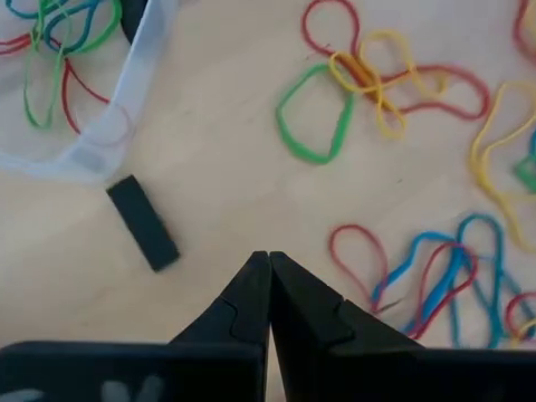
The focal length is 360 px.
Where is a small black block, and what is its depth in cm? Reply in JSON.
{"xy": [143, 223], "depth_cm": 21.6}
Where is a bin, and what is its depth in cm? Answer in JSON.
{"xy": [114, 123], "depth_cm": 23.2}
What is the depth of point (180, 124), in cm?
23.4
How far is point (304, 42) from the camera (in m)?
0.242
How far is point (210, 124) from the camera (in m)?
0.234
